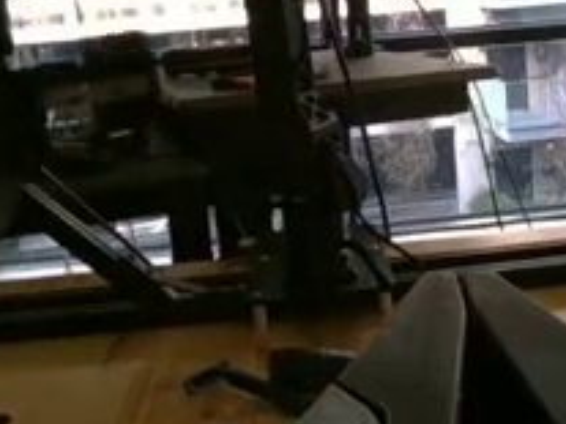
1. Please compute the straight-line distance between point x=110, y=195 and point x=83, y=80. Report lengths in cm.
65.0 centimeters.
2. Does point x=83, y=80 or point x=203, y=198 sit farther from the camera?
Point x=203, y=198.
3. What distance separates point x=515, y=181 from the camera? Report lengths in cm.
351.7 centimeters.
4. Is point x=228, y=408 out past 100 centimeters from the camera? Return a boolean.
False
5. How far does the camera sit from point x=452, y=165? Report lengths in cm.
343.5 centimeters.
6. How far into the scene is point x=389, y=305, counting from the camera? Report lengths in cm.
74.8 centimeters.
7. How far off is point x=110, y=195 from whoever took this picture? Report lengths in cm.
108.3 centimeters.
